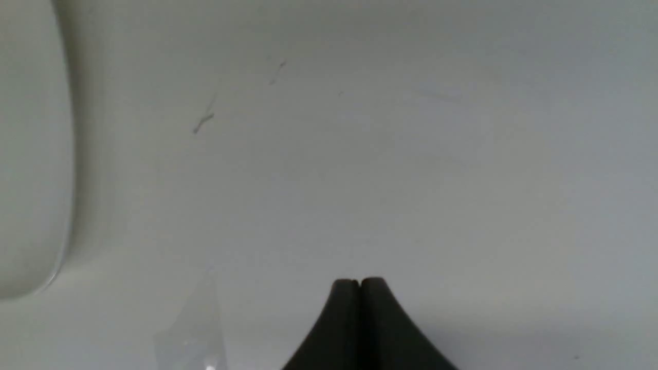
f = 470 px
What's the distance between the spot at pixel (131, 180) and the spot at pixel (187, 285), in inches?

approx. 3.0 inches

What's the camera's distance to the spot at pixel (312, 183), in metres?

approx. 0.287 metres

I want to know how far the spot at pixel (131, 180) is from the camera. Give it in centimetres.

approx. 29.9 centimetres

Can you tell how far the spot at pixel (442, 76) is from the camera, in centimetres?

approx. 28.0 centimetres

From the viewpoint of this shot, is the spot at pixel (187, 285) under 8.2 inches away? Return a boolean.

false

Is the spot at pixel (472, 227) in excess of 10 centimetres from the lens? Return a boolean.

true

